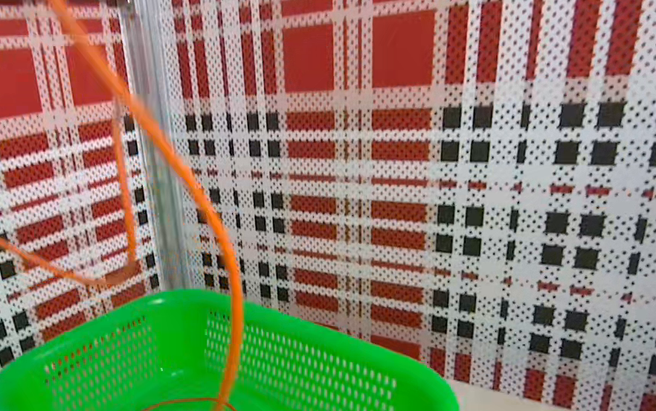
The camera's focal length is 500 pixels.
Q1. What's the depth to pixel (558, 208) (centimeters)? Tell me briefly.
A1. The depth of pixel (558, 208) is 57.6 centimeters.

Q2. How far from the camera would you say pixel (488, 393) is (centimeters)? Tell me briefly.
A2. In camera coordinates, pixel (488, 393) has a depth of 56.5 centimeters.

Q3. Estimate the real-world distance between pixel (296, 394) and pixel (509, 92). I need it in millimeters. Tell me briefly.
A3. Pixel (509, 92) lies at a distance from pixel (296, 394) of about 360 millimeters.

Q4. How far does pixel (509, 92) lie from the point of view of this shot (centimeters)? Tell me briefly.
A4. Pixel (509, 92) is at a depth of 56.8 centimeters.

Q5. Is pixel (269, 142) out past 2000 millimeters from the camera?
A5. No.

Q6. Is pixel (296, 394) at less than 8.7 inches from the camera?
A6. No.

